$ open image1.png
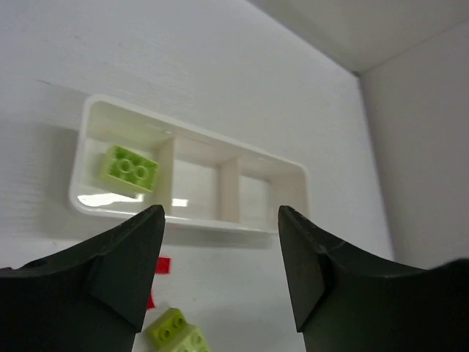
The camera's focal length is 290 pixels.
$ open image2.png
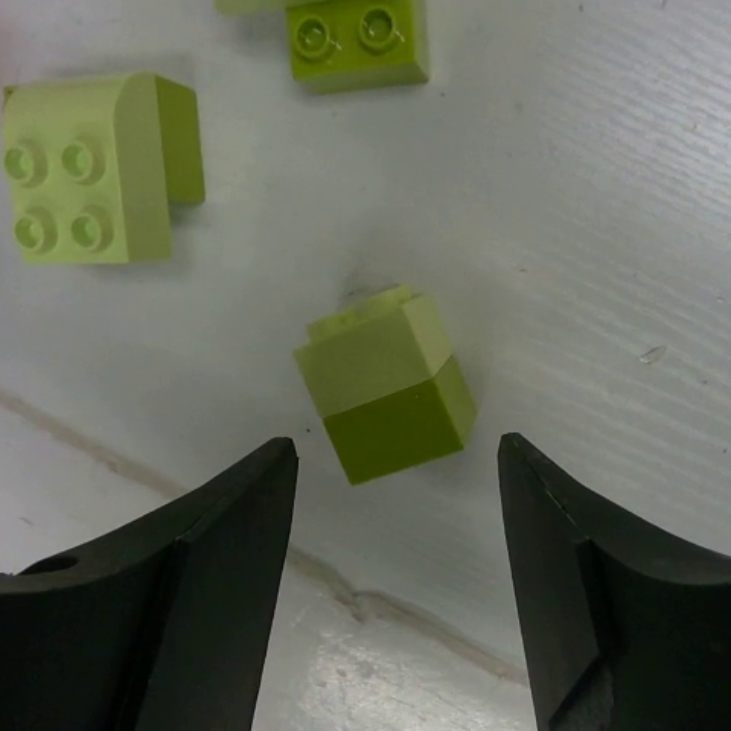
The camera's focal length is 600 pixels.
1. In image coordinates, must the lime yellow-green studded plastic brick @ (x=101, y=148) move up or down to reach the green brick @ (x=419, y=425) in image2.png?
Down
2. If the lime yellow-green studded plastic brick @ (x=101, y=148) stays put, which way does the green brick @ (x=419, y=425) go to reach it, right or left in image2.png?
Left
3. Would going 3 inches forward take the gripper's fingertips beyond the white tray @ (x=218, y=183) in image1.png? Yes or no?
No
